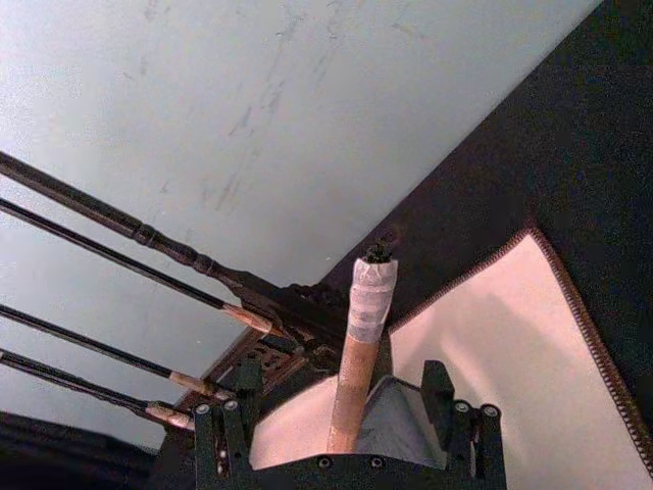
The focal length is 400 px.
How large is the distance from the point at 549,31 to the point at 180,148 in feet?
1.133

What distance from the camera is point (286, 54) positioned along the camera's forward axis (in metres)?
0.340

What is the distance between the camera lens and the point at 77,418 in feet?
2.958

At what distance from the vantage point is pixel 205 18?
1.066 feet

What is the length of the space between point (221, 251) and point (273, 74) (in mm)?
238

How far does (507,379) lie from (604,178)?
125 mm

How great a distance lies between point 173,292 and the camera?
22.43 inches

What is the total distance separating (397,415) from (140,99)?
0.352m

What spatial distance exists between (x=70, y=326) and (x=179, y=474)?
0.304m

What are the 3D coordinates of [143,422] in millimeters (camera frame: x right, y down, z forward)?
(-405, 396, 893)

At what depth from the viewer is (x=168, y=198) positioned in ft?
1.491

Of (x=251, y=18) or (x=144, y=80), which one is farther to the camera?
(x=144, y=80)

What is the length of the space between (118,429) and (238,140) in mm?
849

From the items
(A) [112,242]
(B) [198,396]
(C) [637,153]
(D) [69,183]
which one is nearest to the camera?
(C) [637,153]

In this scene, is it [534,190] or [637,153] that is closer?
[637,153]

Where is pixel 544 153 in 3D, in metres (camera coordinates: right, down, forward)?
(0.151, -0.063, 0.274)

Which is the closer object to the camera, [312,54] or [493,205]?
[493,205]

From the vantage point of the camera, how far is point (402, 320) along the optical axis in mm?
325

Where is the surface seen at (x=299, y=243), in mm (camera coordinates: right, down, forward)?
(-30, -2, 489)

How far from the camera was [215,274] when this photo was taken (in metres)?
0.269

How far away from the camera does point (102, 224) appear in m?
0.246

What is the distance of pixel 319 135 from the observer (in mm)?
389

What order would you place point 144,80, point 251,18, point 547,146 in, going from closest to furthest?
point 547,146 → point 251,18 → point 144,80
